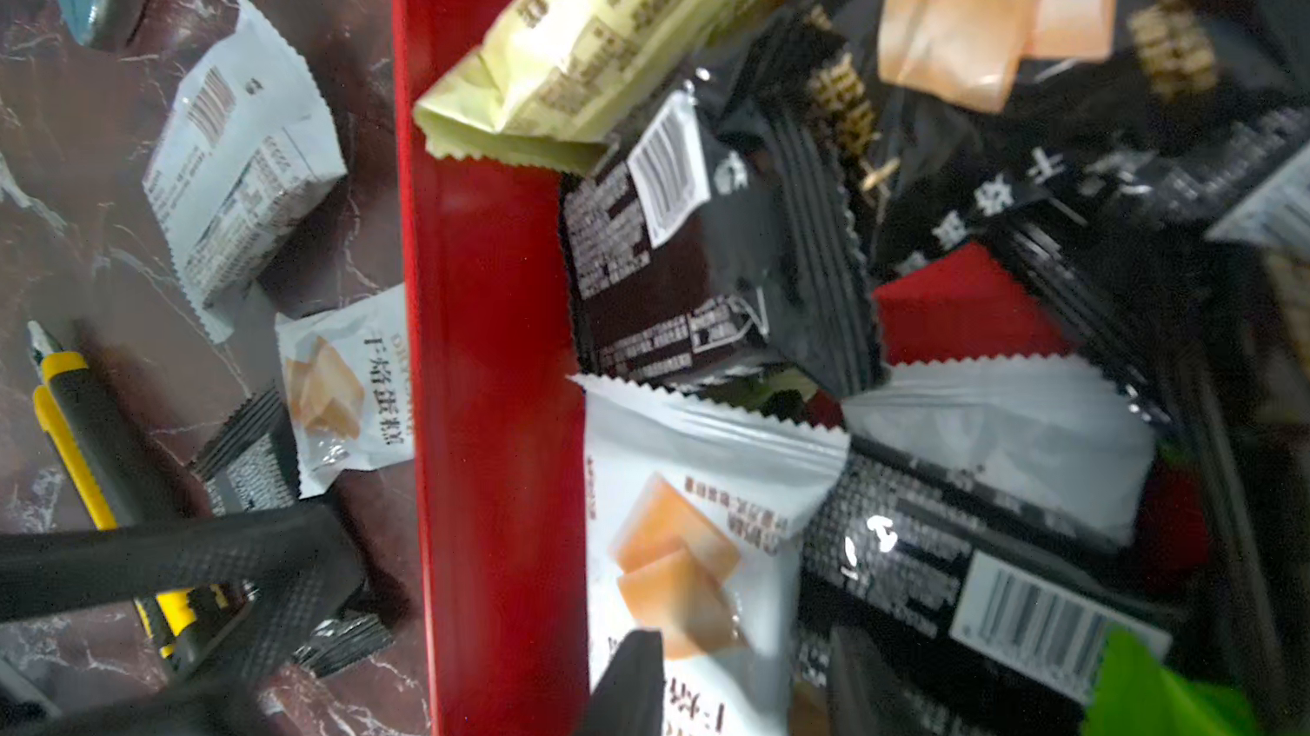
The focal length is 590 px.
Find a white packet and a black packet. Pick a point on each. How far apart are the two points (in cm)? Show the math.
White packet: pixel (237, 155), depth ≈ 16.9 cm
Black packet: pixel (249, 466), depth ≈ 19.0 cm
Offset in the image plane ≈ 8.9 cm
Depth offset = 19.0 - 16.9 = 2.1 cm
Straight-line distance = √(offset in the image plane² + depth offset²) = √(8.9² + 2.1²) = 9.1 cm
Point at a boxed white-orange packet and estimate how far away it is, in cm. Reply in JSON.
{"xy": [689, 516], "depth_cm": 10.0}
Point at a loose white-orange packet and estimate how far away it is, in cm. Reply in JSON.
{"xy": [345, 391], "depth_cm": 16.6}
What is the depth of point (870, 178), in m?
0.09
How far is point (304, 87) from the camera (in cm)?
16.4
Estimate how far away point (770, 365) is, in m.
0.09
